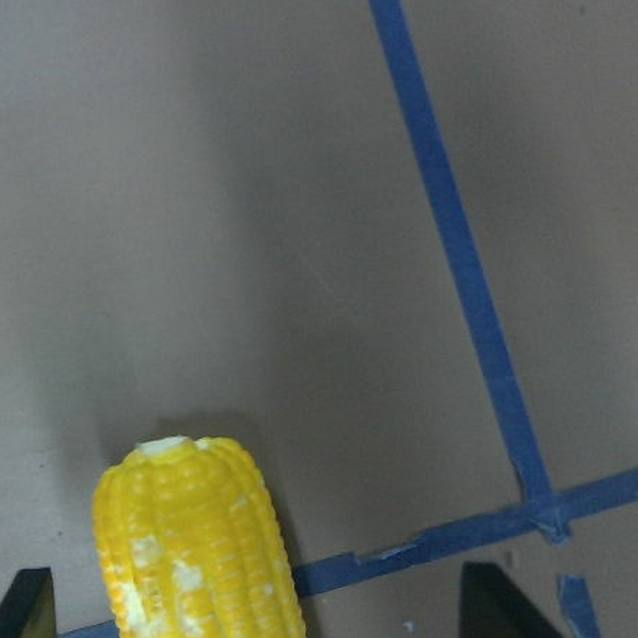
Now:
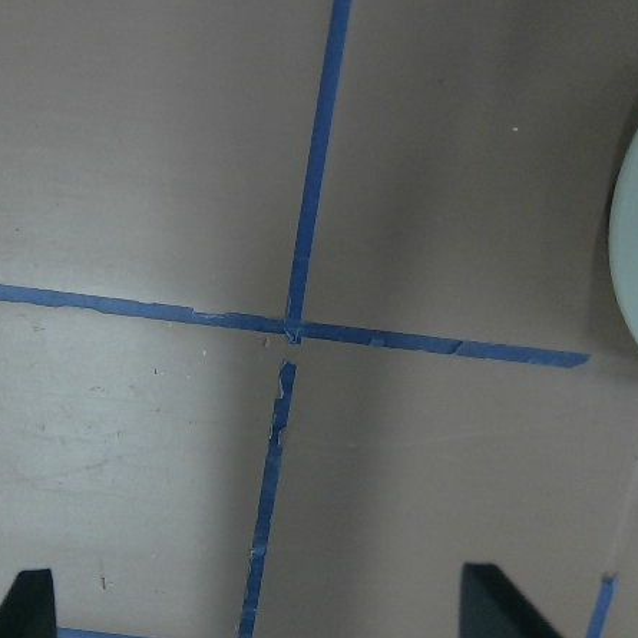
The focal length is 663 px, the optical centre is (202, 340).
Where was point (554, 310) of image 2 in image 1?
out of view
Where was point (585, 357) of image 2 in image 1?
out of view
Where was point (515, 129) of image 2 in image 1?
out of view
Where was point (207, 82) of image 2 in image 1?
out of view
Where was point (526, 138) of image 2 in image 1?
out of view
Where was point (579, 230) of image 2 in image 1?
out of view
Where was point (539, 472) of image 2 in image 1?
out of view
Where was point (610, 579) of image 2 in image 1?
out of view
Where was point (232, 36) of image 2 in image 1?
out of view
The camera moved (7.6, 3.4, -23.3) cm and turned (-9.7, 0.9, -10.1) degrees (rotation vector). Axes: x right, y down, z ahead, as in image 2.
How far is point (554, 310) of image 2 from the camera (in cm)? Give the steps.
In image 1: out of view, so can't triangulate
Depth ≈ 40.7 cm
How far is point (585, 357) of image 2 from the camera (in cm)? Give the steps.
In image 1: out of view, so can't triangulate
Depth ≈ 41.4 cm
